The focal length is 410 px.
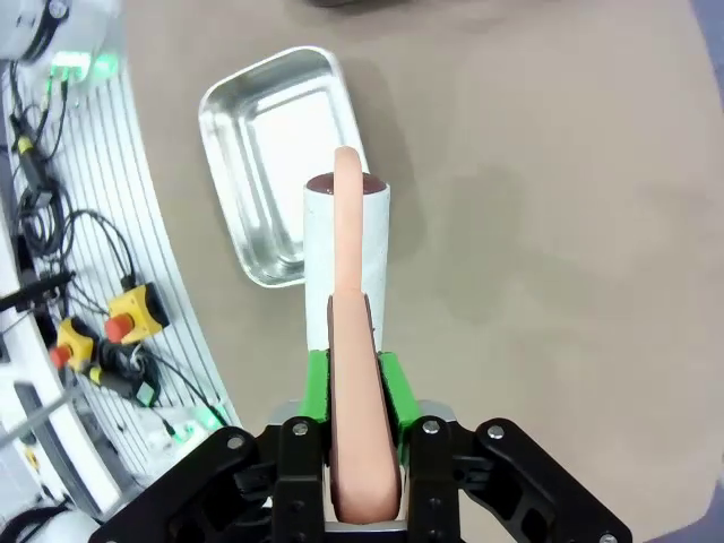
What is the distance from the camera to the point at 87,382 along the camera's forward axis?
0.735m

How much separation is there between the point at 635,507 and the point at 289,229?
1.768 feet

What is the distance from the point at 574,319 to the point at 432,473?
312 mm

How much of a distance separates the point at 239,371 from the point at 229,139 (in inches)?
9.85

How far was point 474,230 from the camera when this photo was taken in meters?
0.346

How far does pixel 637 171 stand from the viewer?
29.7 cm

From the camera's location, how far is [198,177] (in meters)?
0.388

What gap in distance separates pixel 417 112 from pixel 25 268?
884mm

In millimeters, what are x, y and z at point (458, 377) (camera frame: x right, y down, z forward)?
(93, 96, 386)

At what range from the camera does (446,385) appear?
39.0cm

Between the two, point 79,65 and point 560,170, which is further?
point 79,65

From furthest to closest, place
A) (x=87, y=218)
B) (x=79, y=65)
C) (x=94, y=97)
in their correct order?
(x=87, y=218) > (x=94, y=97) > (x=79, y=65)

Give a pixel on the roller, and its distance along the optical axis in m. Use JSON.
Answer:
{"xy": [345, 242], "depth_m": 0.165}

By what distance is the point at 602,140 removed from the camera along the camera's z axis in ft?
0.978

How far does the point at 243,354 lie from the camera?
43.2 centimetres

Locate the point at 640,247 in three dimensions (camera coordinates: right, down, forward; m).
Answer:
(0.253, -0.029, 0.313)

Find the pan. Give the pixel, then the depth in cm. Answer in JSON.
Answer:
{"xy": [273, 158], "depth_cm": 36.6}

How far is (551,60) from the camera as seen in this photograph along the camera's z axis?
0.289 metres

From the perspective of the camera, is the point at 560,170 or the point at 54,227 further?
the point at 54,227
